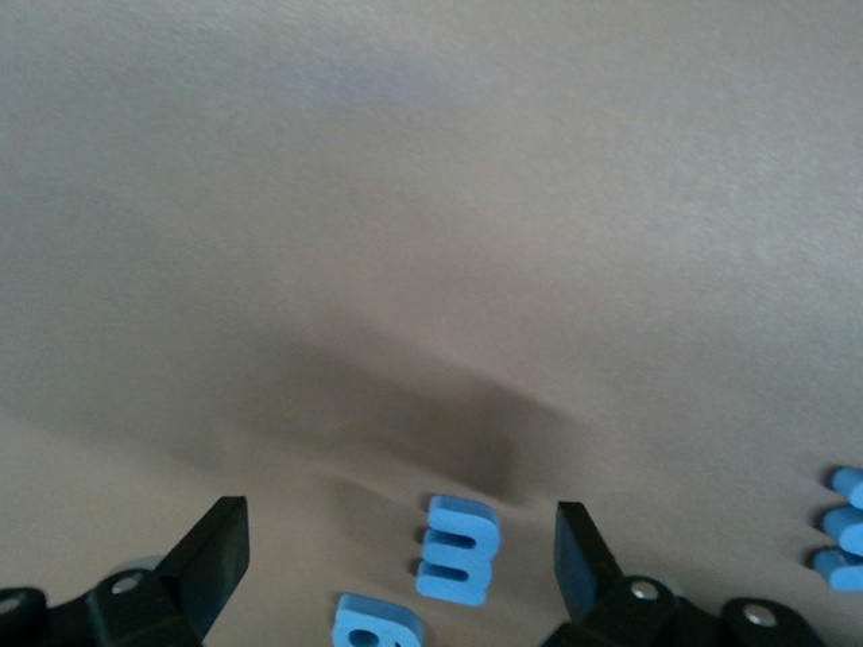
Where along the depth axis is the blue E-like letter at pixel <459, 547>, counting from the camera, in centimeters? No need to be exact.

17 cm

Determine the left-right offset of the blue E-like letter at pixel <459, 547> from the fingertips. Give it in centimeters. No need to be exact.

2 cm right

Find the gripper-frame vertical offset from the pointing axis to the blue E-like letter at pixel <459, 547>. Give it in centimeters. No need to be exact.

1 cm down

